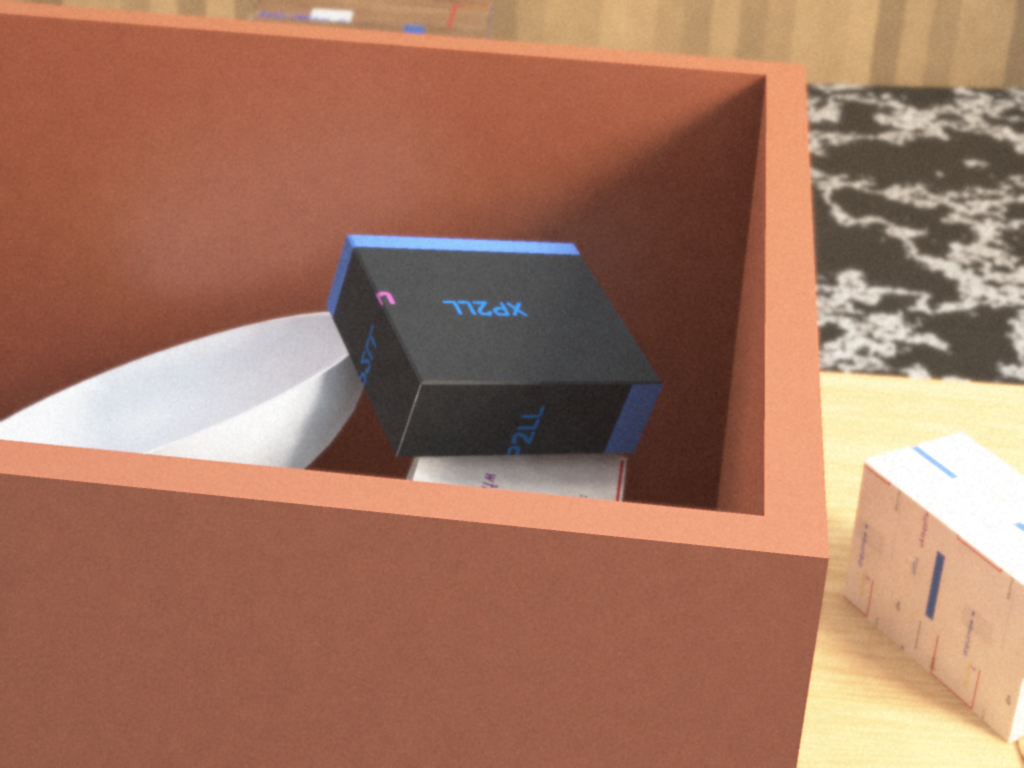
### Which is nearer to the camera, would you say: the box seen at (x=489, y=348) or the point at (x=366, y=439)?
the box seen at (x=489, y=348)

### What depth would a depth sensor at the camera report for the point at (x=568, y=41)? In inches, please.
123.5 in

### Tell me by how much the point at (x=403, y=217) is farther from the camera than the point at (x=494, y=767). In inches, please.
10.0 in

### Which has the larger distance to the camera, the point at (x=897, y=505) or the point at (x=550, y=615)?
the point at (x=897, y=505)

